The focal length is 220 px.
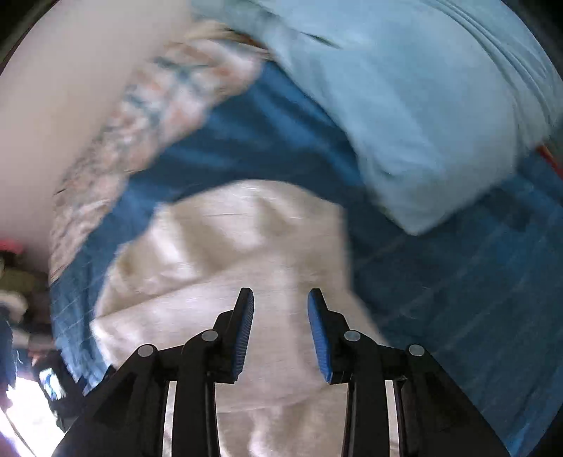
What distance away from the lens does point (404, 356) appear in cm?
6.3

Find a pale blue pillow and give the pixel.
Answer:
[422,116]

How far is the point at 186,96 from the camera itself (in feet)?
0.919

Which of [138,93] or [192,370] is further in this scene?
[138,93]

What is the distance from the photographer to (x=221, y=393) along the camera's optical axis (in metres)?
0.152

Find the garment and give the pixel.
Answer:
(228, 252)

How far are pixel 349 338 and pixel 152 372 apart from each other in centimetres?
7.2

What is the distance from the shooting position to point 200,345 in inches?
2.66

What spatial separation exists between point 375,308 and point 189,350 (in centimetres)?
17.2

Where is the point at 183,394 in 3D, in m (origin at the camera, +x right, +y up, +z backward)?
(-0.028, -0.045, -0.045)

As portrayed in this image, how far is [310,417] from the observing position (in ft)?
0.425

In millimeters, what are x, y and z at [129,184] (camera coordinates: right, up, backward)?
(-244, 84, -281)

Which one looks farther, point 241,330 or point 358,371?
point 241,330

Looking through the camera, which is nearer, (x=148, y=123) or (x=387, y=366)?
(x=387, y=366)

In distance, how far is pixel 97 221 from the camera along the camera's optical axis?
0.306m

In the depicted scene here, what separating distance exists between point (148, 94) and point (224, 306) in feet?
1.497

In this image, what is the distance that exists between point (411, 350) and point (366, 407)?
0.033 metres

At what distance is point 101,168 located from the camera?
353 mm

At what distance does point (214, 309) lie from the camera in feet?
0.569
